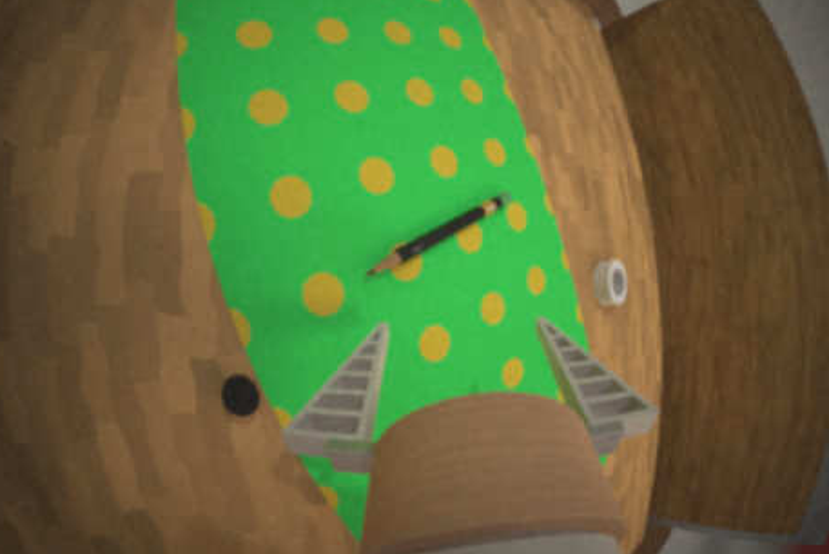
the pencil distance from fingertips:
66 millimeters
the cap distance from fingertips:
123 millimeters
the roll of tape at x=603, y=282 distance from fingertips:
219 millimeters
